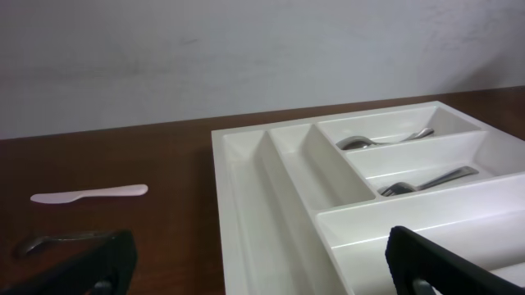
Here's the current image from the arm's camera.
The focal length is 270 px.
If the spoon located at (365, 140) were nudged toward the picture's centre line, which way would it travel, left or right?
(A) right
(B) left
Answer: (B) left
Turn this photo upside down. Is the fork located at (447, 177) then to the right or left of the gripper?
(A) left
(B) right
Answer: (A) left
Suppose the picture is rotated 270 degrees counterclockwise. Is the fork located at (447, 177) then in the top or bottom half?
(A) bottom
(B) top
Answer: (A) bottom
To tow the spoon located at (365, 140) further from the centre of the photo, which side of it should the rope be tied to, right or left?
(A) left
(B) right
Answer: (B) right
